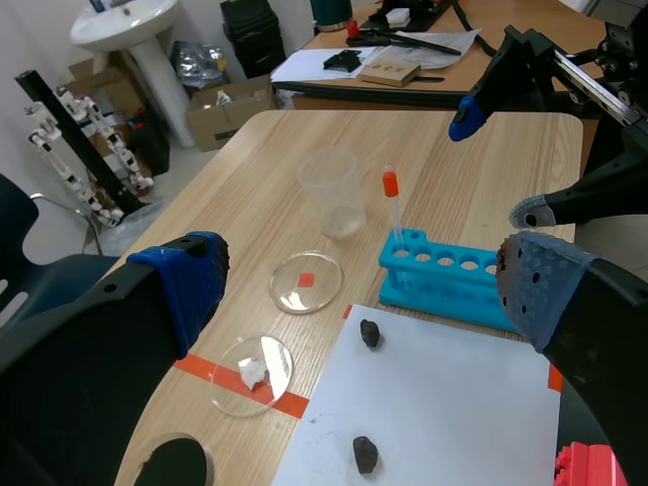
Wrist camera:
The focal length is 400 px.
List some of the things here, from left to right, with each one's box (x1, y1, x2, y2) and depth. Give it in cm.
1. dark blue chair: [0, 174, 117, 326]; 104.9 cm
2. cardboard box: [66, 55, 146, 118]; 195.8 cm
3. white pedestal sink: [70, 0, 195, 148]; 169.4 cm
4. cardboard box: [186, 76, 276, 151]; 212.6 cm
5. clear petri dish: [212, 335, 294, 417]; 40.9 cm
6. black trash bin: [221, 0, 286, 78]; 203.4 cm
7. clear petri dish: [269, 251, 343, 314]; 48.8 cm
8. white paper sheet: [271, 48, 376, 82]; 92.7 cm
9. white paper sheet: [273, 305, 560, 486]; 35.5 cm
10. clear plastic cup: [298, 147, 367, 238]; 52.5 cm
11. black rock: [353, 436, 379, 474]; 32.5 cm
12. wooden block: [358, 59, 421, 87]; 78.7 cm
13. black rock: [360, 320, 380, 348]; 40.0 cm
14. white paper sheet: [370, 29, 481, 69]; 80.5 cm
15. blue test tube rack: [379, 228, 515, 332]; 40.1 cm
16. test tube: [382, 166, 408, 288]; 34.6 cm

